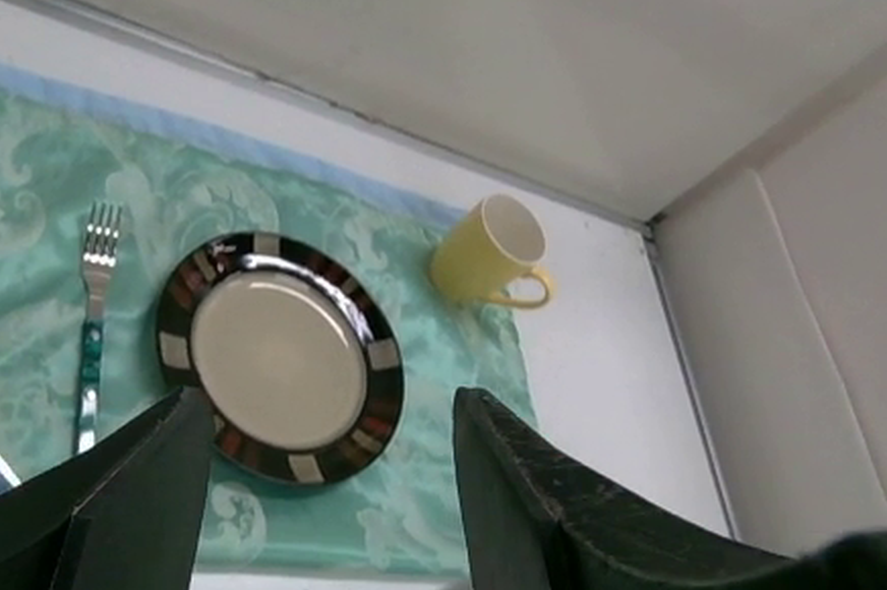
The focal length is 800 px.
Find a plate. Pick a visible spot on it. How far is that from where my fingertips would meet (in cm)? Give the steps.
Where the fingertips would meet: pixel (328, 401), depth ≈ 14.9 cm
Plate: pixel (265, 324), depth ≈ 65.8 cm
Forward = object depth − fingertip depth = 65.8 − 14.9 = 50.9 cm
Right of the fingertips ≈ -7.2 cm
Down from the fingertips ≈ -0.8 cm
Distance = √(forward² + right² + down²) = √(50.9² + (-7.2)² + (-0.8)²) = 51.4 cm
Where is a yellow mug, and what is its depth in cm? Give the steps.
Location: (491, 247)
Edge pixels: (490, 301), (500, 193)
Size in the image = √((500 − 490)² + (301 − 193)²) = 108 px
True size ≈ 10.4 cm
Distance = focal length × true size / size in the image = 800 × 10.4 / 108 = 77.0 cm
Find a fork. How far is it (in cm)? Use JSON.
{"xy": [102, 222], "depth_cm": 62.1}
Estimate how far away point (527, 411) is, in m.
0.787
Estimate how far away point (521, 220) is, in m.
0.778
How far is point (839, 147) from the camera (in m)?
0.929
